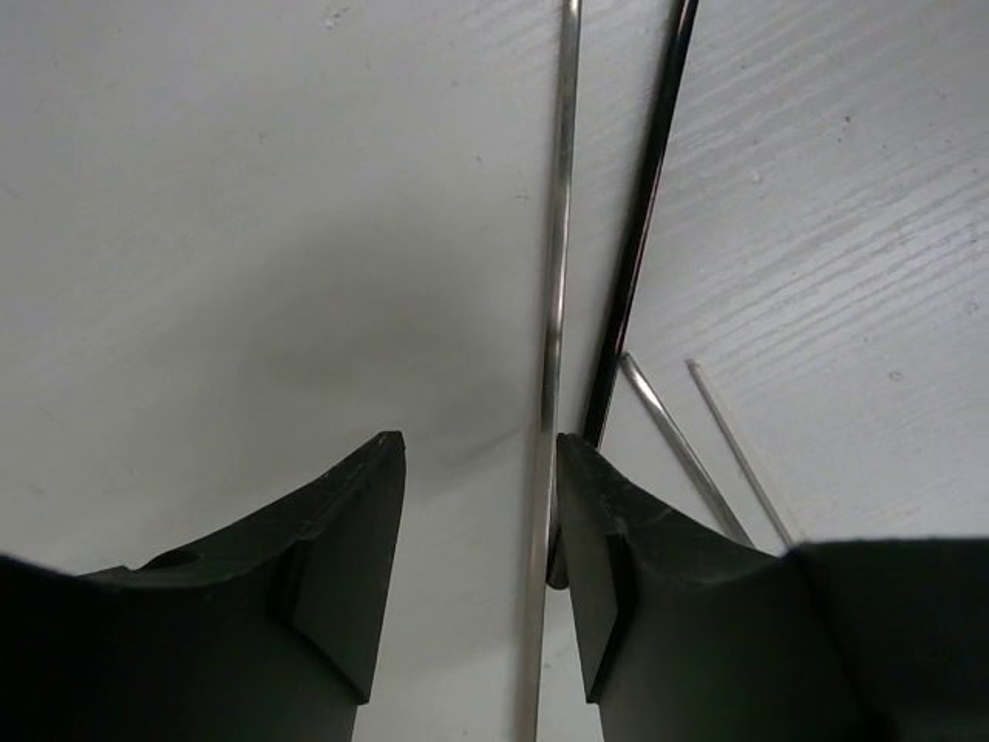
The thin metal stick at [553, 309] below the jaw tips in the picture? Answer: no
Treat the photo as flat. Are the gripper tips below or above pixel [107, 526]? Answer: above
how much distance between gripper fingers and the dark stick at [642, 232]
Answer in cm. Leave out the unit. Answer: 7
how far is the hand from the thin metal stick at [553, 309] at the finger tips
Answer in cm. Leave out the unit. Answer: 4
